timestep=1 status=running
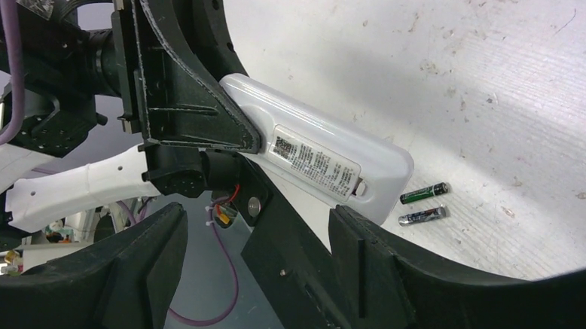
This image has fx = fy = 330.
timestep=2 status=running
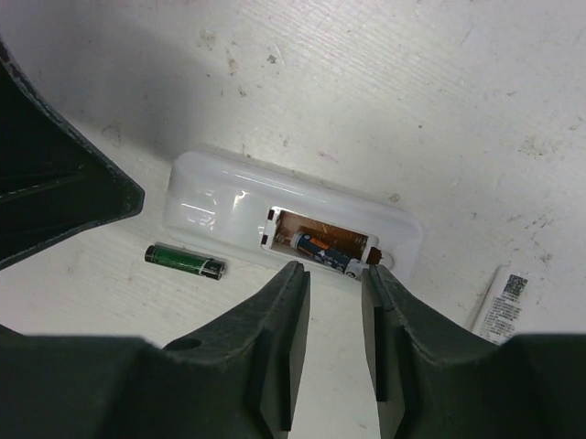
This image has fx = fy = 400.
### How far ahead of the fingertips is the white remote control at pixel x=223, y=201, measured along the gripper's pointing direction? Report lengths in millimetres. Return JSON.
{"result_mm": 50}

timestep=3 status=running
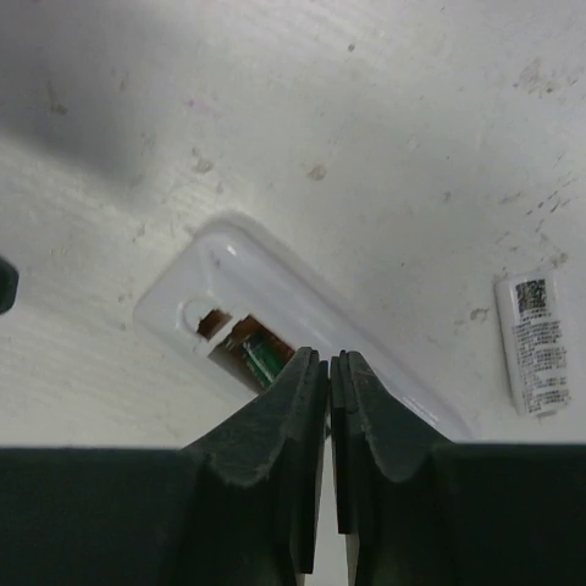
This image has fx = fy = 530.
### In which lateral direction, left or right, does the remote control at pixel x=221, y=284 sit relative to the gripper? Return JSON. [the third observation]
{"result": "left"}

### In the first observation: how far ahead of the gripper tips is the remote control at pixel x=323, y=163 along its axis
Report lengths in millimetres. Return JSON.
{"result_mm": 37}

